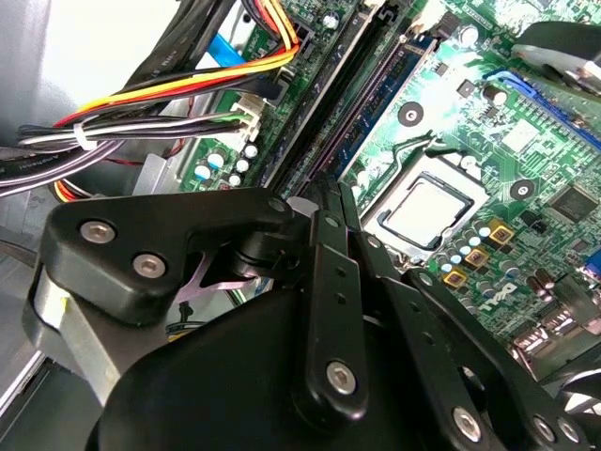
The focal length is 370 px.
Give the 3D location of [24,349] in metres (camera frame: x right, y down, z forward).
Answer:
(-0.128, 0.060, 0.172)

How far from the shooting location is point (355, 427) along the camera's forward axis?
0.215 ft

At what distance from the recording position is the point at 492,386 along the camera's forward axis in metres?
0.094

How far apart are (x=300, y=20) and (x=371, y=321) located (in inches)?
4.89

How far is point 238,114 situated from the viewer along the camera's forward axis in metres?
0.151

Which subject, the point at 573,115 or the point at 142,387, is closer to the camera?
the point at 142,387

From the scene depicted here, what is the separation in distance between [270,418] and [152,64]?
10.8 cm

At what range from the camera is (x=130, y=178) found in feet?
0.691

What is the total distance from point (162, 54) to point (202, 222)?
58 millimetres

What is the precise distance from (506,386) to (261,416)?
0.064 meters

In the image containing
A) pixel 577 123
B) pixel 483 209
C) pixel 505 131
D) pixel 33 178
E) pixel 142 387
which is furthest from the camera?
pixel 483 209

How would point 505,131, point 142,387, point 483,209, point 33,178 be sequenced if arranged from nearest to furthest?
point 142,387 < point 33,178 < point 505,131 < point 483,209

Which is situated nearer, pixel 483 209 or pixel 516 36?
pixel 516 36

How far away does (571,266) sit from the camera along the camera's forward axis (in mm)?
219

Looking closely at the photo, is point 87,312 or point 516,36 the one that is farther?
point 516,36

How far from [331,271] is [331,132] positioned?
0.099m

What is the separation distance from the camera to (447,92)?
168 millimetres

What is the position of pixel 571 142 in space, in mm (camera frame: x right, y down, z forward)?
(132, -39, 179)

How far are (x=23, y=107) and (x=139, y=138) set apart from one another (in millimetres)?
116

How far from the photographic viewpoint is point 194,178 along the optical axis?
0.196 meters

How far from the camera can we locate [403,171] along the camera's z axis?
187mm

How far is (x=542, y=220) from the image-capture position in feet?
0.660

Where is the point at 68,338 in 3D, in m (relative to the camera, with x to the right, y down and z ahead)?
(-0.048, 0.024, 0.076)
